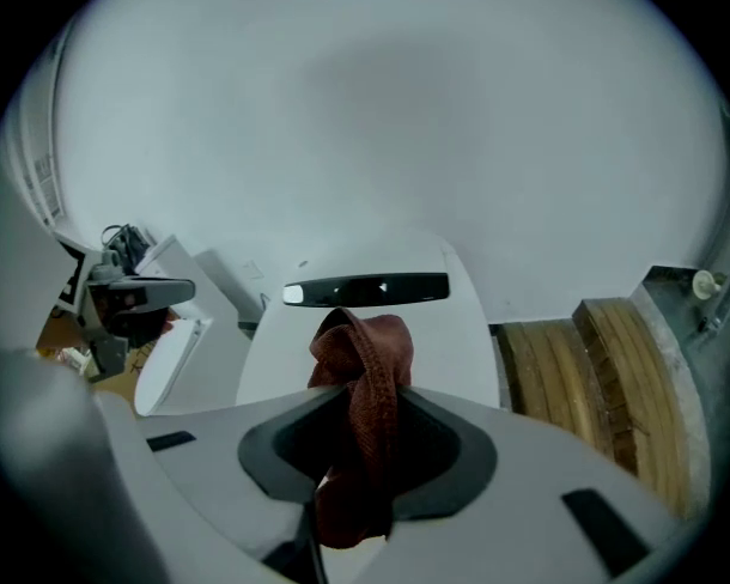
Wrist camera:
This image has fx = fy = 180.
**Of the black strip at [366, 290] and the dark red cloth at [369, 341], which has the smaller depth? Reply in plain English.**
The dark red cloth.

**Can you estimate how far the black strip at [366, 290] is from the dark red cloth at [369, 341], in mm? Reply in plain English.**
178 mm or so.

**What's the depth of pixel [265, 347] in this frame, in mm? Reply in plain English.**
It's 288 mm away.

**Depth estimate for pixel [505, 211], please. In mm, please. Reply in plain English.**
It's 331 mm away.

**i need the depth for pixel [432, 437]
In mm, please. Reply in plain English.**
About 62 mm.

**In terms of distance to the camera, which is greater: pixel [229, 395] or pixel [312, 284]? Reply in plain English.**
Pixel [229, 395] lies farther out.

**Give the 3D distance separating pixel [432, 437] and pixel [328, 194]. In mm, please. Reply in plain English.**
I get 463 mm.

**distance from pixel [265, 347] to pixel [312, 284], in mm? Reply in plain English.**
It comes to 141 mm.

